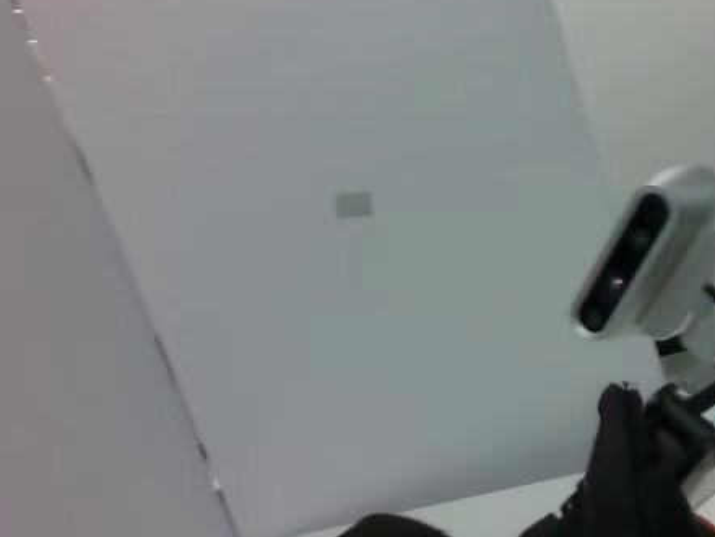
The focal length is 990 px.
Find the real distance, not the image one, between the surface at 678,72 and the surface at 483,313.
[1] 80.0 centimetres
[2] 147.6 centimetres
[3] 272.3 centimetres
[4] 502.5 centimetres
[2]
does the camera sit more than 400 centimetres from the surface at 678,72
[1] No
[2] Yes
[1]
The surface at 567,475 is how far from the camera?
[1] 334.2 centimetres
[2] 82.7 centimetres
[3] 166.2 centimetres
[2]
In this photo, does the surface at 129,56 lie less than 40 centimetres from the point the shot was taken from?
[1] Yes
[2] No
[2]
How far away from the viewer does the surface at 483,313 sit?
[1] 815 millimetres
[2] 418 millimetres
[1]
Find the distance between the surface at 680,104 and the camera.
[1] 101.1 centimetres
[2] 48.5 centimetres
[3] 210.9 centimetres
[3]
